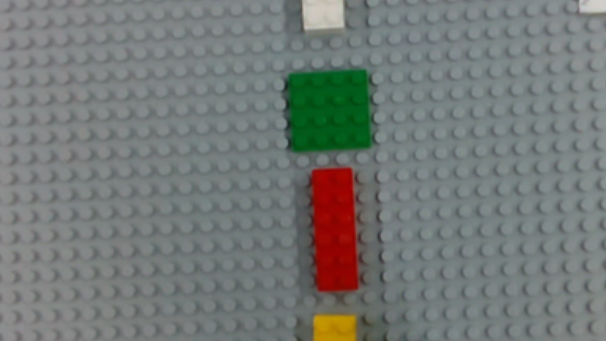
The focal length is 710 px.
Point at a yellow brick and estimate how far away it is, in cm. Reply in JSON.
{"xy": [334, 326], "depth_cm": 27.1}
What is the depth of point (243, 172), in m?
0.284
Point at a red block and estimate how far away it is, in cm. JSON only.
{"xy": [329, 179], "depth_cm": 27.5}
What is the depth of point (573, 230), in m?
0.280
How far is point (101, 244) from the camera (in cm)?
28.4
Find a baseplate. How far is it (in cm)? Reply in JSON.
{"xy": [85, 197], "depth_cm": 28.4}
